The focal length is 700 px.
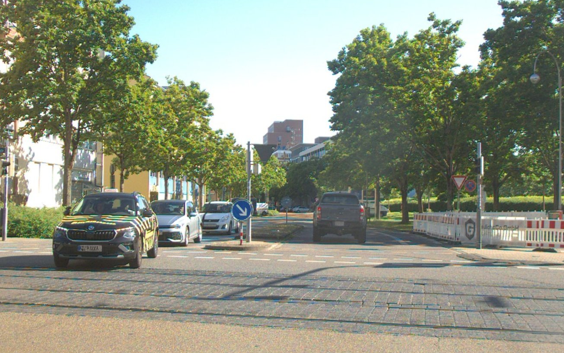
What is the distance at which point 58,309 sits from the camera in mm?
8719

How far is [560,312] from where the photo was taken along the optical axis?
919 cm

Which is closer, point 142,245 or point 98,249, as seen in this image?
point 98,249

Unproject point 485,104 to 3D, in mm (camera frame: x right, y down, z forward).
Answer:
(11913, -4009, 41273)

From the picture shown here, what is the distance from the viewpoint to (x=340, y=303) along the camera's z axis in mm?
9605

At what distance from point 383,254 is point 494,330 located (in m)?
12.4

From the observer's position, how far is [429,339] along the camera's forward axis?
707 centimetres

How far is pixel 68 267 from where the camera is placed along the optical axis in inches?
556

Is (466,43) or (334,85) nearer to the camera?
(466,43)

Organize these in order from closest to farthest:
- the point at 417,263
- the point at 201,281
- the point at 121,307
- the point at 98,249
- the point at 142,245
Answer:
the point at 121,307 → the point at 201,281 → the point at 98,249 → the point at 142,245 → the point at 417,263

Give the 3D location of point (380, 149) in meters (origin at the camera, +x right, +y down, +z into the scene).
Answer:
(6.78, -1.80, 48.45)

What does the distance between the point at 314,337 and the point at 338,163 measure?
5477 cm

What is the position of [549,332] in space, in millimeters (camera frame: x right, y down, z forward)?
(2886, 1609, 7608)

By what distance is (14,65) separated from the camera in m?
37.7

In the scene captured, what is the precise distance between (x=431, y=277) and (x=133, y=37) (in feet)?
84.2

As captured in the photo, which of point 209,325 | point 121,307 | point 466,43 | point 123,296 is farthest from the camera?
point 466,43

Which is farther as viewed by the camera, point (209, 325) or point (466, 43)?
point (466, 43)

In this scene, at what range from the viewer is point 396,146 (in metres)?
48.4

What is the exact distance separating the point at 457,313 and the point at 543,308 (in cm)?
133

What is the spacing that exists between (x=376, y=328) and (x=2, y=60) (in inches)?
1349

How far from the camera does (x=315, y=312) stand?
8.59 metres

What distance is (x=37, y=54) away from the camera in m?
30.6

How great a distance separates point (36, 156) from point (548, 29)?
33190mm
